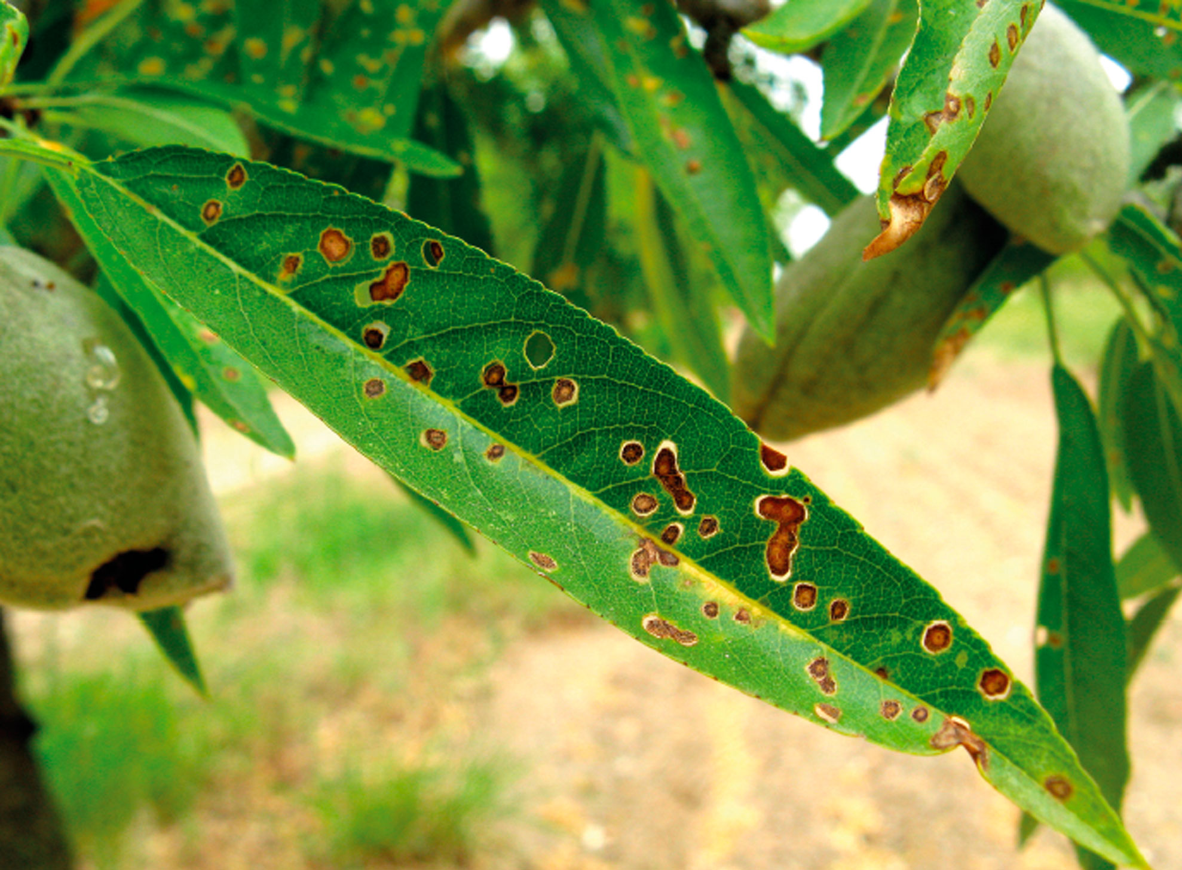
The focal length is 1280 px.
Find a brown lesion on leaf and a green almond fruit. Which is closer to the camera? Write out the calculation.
Brown lesion on leaf: at (783, 532), depth ≈ 10.2 cm
Green almond fruit: at (860, 318), depth ≈ 15.1 cm
Compare the depths: 10.2 < 15.1
Closer: brown lesion on leaf
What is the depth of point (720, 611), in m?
0.102
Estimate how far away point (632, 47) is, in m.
0.146
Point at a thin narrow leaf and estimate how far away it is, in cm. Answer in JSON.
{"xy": [182, 337], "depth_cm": 12.1}
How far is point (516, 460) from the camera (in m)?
0.103
